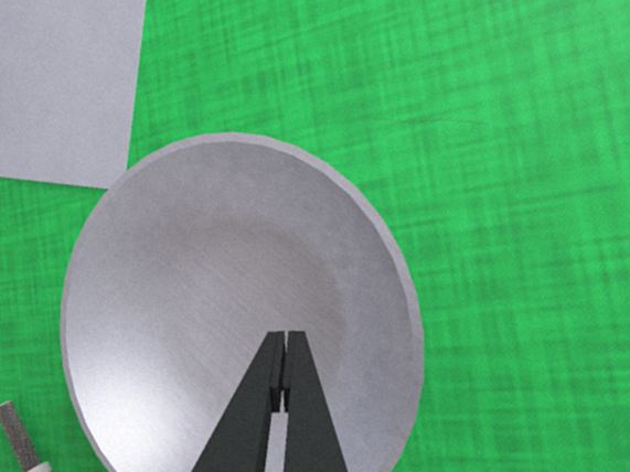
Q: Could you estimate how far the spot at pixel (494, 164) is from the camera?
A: 13.4 cm
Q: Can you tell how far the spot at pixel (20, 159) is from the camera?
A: 20.5 cm
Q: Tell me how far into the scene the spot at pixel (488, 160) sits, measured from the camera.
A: 13.5 cm
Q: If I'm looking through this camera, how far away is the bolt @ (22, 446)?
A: 19.1 cm
